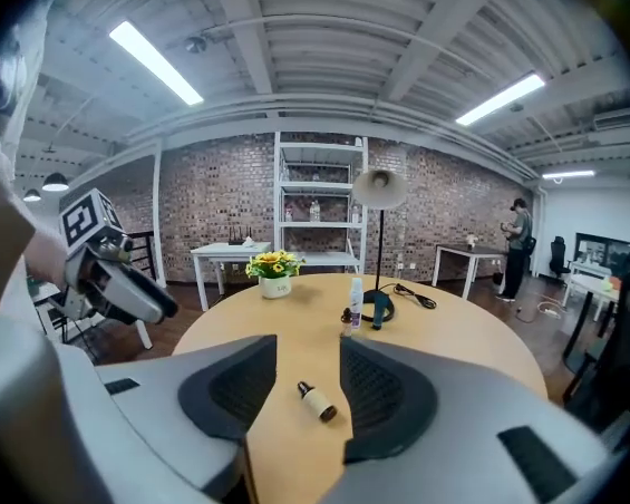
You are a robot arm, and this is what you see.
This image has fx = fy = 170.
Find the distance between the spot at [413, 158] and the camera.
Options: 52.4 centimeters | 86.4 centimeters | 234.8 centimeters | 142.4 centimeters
234.8 centimeters
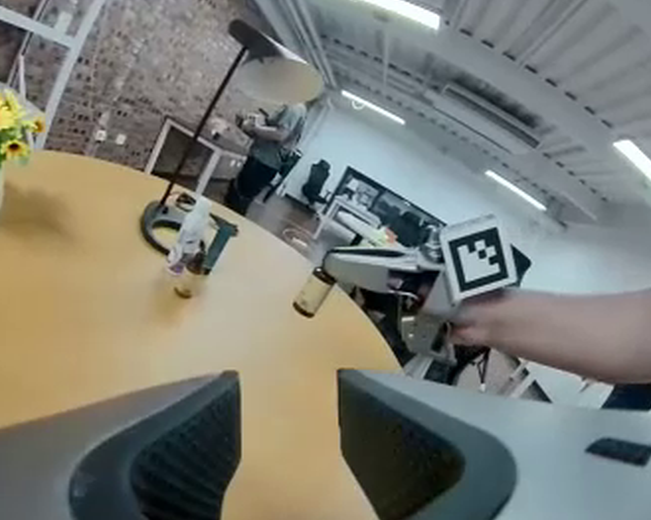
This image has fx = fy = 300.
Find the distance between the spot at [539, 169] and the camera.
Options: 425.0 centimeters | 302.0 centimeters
425.0 centimeters
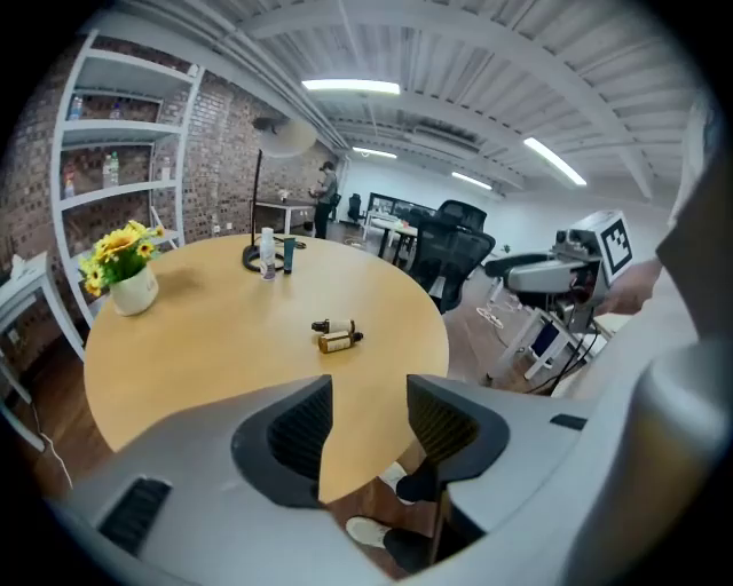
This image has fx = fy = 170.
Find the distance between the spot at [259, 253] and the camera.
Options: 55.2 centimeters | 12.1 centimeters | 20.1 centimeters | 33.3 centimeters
55.2 centimeters
